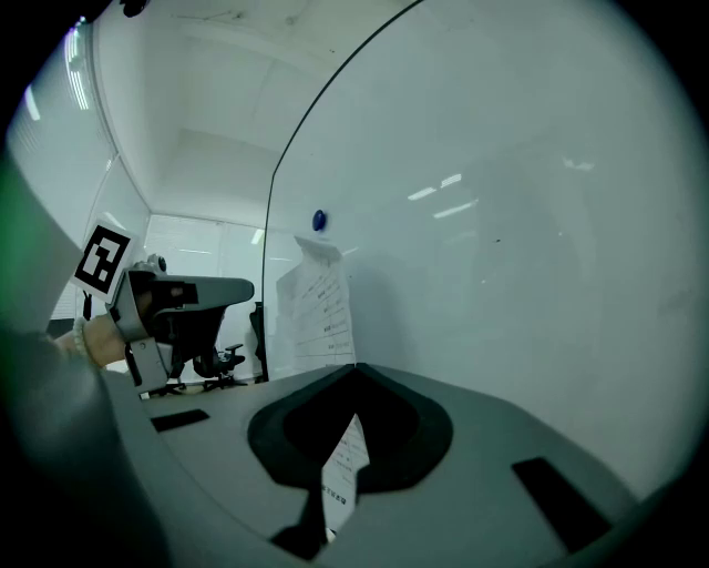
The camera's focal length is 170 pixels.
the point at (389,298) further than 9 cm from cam Yes
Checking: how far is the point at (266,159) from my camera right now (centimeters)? 225.6 cm
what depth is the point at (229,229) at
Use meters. 2.049 m
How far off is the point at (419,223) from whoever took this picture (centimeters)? 12.8 cm
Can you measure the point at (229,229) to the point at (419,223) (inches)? 110.3 in
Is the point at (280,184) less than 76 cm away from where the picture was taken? Yes
